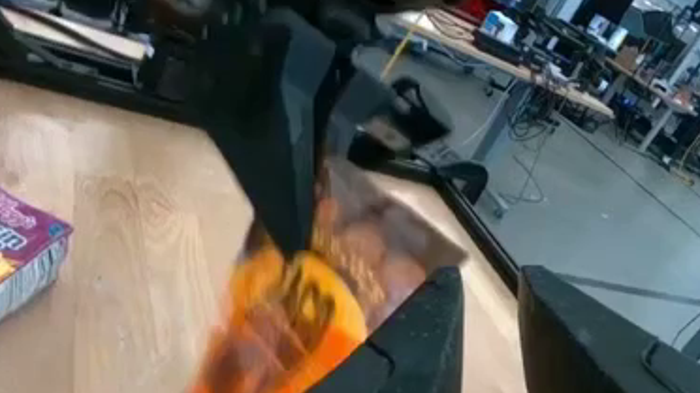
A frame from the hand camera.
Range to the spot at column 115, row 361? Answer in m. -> 0.38 metres
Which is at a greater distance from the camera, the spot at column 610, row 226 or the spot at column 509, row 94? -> the spot at column 610, row 226
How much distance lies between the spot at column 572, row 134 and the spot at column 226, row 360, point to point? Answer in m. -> 5.26 metres
